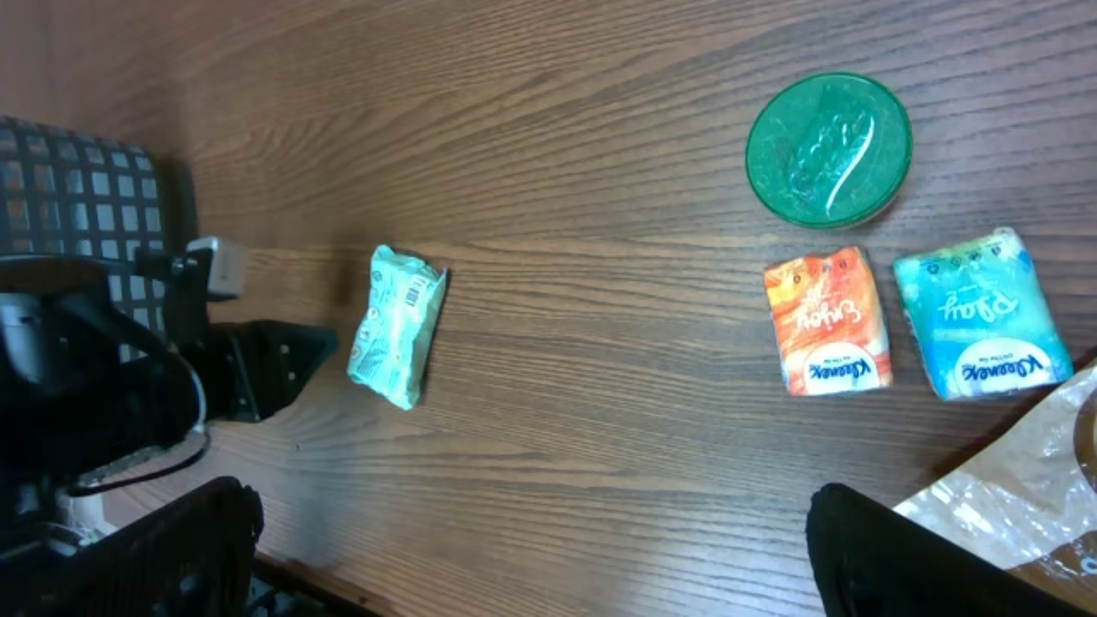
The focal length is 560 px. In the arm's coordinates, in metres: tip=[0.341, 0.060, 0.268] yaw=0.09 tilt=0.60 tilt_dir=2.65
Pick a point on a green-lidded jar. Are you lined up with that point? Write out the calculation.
Green-lidded jar: pixel (832, 139)
Where the gripper would land if lowered straight down: (774, 320)
Error right in the picture ≈ 0.030 m
Error up in the picture ≈ 0.091 m
Picture right, in the arm's axes = (cos(yaw), sin(yaw)) = (cos(0.09), sin(0.09)) = (0.996, 0.090)
Picture up, in the arm's axes = (-sin(yaw), cos(yaw)) = (-0.090, 0.996)
Move = error right × picture right + error up × picture up = 0.030 × (0.996, 0.090) + 0.091 × (-0.090, 0.996) = (0.022, 0.093) m
New position = tip + move = (0.341, 0.060) + (0.022, 0.093) = (0.363, 0.153) m
Length of the move = √(0.022² + 0.093²) = 0.096 m
Lined up (within 0.02 m)? 0.096 ≥ 0.02, so no
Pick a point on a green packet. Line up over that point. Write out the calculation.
Green packet: pixel (389, 350)
Where the gripper would land if lowered straight down: (774, 320)
Error right in the picture ≈ -0.307 m
Error up in the picture ≈ -0.048 m
Picture right, in the arm's axes = (cos(yaw), sin(yaw)) = (cos(0.09), sin(0.09)) = (0.996, 0.090)
Picture up, in the arm's axes = (-sin(yaw), cos(yaw)) = (-0.090, 0.996)
Move = error right × picture right + error up × picture up = -0.307 × (0.996, 0.090) + (-0.048) × (-0.090, 0.996) = (-0.301, -0.075) m
New position = tip + move = (0.341, 0.060) + (-0.301, -0.075) = (0.040, -0.015) m
Length of the move = √((-0.301)² + (-0.075)²) = 0.310 m
Lined up to begin with (within 0.02 m)? 0.310 ≥ 0.02, so no
